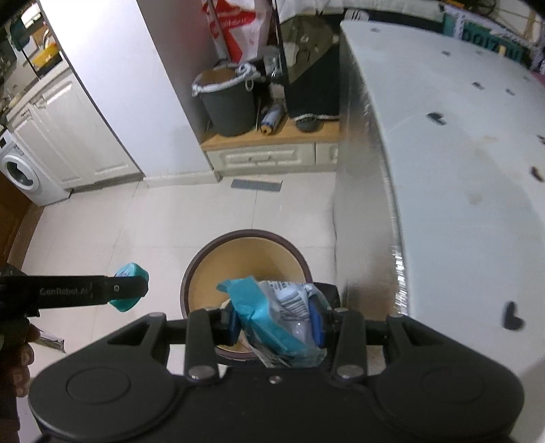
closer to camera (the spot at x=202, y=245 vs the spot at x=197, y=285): The spot at x=197, y=285.
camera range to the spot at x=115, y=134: 997mm.
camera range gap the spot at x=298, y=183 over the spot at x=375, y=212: 901mm.
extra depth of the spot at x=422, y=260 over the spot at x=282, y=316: 72mm.
